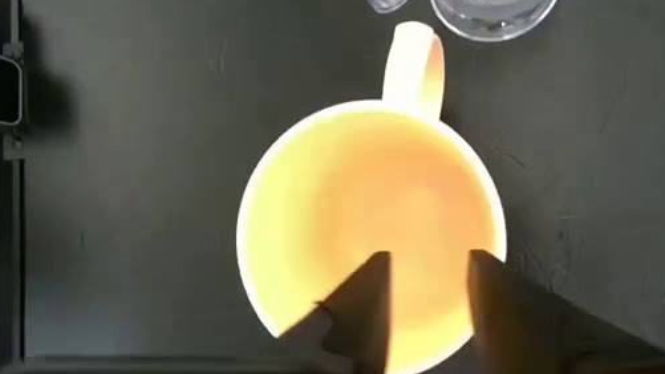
Are the gripper fingertips closer than 2.5 inches to the small handle at 386,1? no
